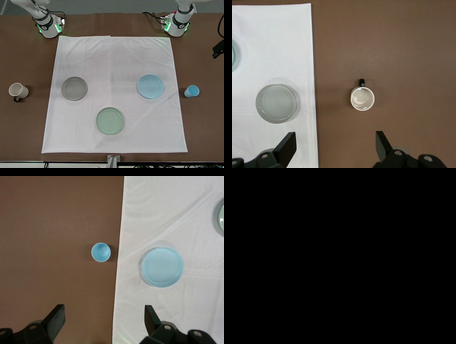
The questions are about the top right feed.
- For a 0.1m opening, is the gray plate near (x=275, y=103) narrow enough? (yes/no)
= no
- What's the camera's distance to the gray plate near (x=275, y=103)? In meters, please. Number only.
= 0.618
